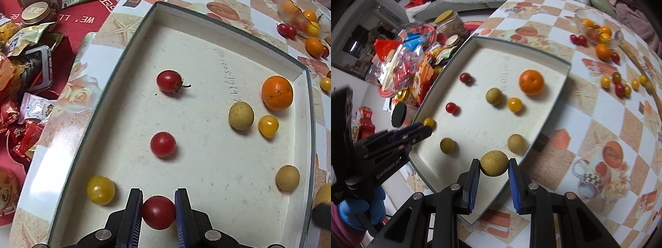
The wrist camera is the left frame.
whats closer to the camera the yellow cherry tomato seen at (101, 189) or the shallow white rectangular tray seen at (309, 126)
yellow cherry tomato

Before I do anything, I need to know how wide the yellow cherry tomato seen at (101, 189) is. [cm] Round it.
2

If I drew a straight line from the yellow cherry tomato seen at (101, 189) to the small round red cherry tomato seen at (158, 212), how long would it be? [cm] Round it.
6

